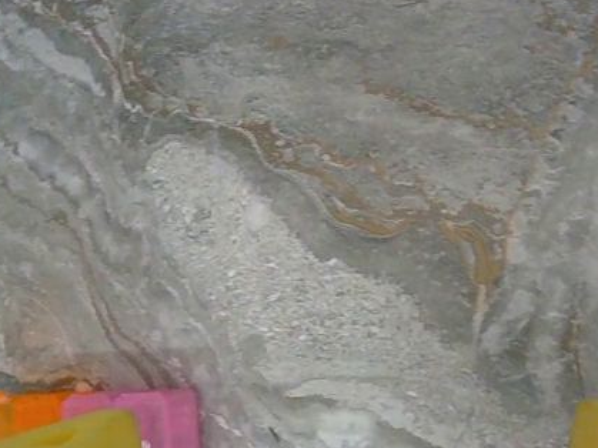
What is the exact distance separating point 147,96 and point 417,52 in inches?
5.13

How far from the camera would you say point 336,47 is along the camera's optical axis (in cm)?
22.7

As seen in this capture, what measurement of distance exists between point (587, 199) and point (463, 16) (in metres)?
0.082

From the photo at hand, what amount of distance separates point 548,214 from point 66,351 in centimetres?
23.0

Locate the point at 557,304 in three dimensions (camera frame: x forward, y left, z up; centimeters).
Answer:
(18.3, -8.8, -2.8)

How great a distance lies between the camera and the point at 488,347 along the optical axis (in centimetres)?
19.2

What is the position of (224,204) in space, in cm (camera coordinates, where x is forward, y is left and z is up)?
(24.6, 3.2, 0.8)

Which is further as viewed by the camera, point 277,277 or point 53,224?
point 53,224

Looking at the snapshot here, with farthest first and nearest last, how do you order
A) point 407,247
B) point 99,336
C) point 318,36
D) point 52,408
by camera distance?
point 99,336 > point 52,408 > point 318,36 > point 407,247

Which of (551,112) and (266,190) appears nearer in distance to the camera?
(551,112)

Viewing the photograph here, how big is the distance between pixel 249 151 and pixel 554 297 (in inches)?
5.34

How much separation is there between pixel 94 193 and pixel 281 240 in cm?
10.6

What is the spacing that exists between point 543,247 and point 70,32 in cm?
25.3

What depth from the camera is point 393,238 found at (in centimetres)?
21.1

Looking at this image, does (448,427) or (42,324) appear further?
(42,324)

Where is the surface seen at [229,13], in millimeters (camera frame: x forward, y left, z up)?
(252, 31, 94)

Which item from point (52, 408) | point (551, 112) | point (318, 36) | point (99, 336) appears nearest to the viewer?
point (551, 112)

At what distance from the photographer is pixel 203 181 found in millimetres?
252

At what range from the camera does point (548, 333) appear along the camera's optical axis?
18.4 centimetres

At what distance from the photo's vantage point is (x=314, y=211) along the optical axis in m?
0.226

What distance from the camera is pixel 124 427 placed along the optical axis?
0.093m

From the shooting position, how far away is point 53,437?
84 millimetres

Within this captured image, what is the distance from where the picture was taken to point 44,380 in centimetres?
28.6
